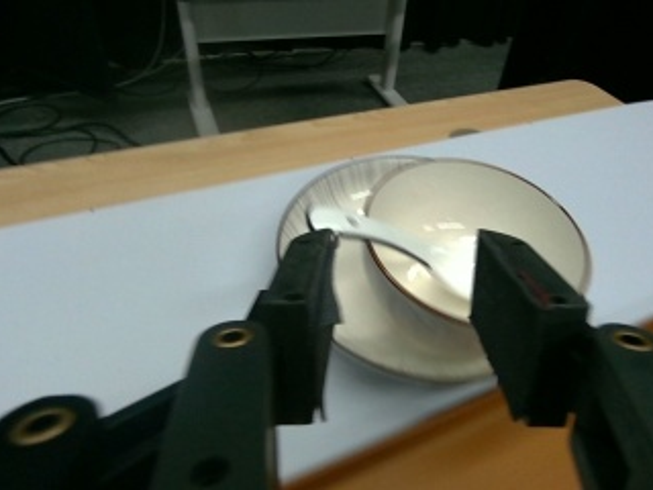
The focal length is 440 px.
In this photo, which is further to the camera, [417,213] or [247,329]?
[417,213]

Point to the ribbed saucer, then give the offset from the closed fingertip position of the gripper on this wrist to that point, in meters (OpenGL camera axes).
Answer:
[388, 354], offset (0.013, -0.048, -0.112)

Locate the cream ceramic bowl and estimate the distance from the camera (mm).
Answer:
(498, 219), 255 mm

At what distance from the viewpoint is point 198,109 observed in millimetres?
1557

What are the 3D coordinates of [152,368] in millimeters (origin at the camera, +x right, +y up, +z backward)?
(-90, -64, -237)

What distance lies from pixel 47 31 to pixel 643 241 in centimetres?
153.9

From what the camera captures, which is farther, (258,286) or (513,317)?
(258,286)

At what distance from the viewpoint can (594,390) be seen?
6.3cm

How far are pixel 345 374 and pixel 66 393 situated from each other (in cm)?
13.8

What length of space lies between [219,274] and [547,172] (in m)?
0.294

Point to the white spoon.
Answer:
[378,237]

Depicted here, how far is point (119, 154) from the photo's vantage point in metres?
0.398

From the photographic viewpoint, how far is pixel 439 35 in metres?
2.009

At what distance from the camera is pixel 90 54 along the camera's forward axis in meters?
1.332

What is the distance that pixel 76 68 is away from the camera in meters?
1.377

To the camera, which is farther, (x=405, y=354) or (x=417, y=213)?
(x=417, y=213)

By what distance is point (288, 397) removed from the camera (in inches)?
3.10

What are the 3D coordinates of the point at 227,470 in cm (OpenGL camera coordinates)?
(-1.0, -2.4, -4.8)

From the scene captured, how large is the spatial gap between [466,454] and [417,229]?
0.122 metres

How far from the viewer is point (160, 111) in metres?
1.647
